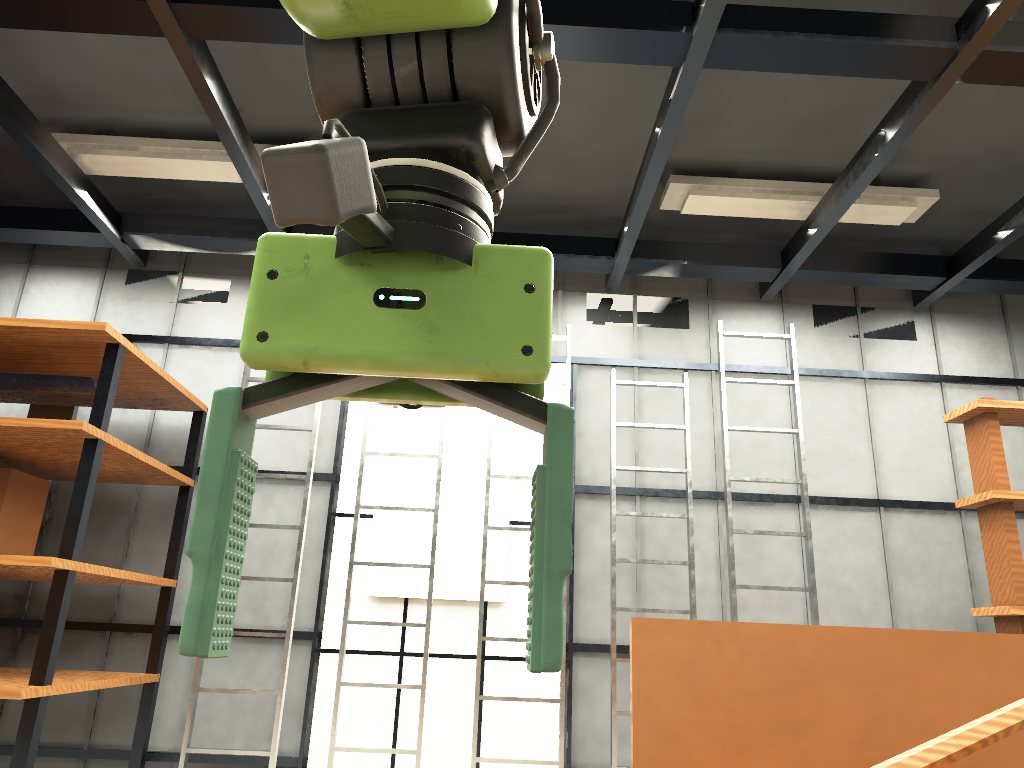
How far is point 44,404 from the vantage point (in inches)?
236.11

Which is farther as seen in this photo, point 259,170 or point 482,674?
point 482,674

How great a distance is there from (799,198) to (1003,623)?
10.332ft

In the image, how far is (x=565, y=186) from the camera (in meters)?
6.037

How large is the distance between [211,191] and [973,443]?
6.116 meters

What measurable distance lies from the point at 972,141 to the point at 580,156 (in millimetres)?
2745

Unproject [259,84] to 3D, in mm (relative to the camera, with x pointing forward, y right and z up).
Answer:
(5052, -1689, 2003)

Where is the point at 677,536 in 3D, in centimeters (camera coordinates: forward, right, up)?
(598.8, 131.2, -120.9)

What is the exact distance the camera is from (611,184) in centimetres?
598.4

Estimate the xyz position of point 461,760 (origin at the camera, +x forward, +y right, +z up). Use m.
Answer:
(5.371, -0.359, -2.678)

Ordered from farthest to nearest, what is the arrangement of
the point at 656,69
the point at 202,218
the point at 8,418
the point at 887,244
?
the point at 887,244
the point at 202,218
the point at 656,69
the point at 8,418

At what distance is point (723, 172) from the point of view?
5773 mm

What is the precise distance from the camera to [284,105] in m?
5.244

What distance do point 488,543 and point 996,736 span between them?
11.790 feet

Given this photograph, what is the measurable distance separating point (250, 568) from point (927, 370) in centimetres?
584.3

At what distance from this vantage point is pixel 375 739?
17.703 ft

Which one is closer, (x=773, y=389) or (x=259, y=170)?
(x=259, y=170)

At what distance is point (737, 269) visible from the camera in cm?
612.4

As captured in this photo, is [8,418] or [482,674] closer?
[8,418]

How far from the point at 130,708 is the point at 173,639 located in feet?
1.739

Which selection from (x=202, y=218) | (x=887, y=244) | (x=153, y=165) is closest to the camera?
(x=153, y=165)

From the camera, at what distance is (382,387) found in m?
0.302

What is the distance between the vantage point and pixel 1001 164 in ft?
18.176
